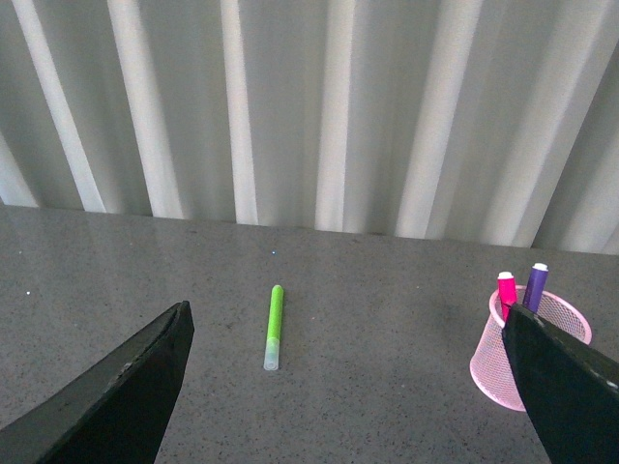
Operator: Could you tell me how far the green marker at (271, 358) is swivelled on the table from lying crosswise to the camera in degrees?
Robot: Approximately 90 deg.
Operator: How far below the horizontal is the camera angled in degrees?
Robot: Approximately 30 deg.
